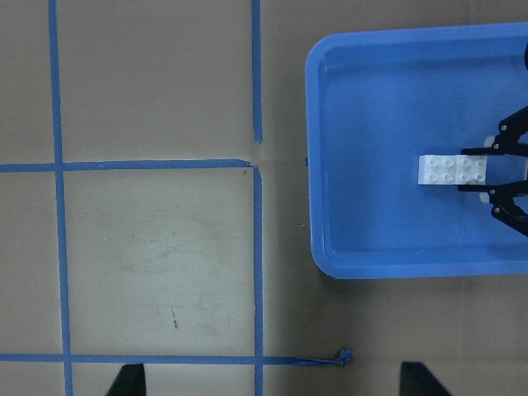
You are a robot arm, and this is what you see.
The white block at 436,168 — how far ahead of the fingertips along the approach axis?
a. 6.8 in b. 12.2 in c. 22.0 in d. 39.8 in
b. 12.2 in
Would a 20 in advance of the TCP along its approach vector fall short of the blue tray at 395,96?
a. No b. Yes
a. No
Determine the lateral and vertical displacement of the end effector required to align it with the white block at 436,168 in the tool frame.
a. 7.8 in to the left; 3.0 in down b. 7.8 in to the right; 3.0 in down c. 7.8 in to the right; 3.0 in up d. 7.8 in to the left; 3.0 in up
c. 7.8 in to the right; 3.0 in up
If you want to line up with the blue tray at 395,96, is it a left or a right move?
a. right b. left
a. right
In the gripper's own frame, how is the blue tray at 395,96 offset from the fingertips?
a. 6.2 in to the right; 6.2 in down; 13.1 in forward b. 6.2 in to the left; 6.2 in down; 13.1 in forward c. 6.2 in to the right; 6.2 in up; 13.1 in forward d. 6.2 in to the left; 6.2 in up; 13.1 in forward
c. 6.2 in to the right; 6.2 in up; 13.1 in forward
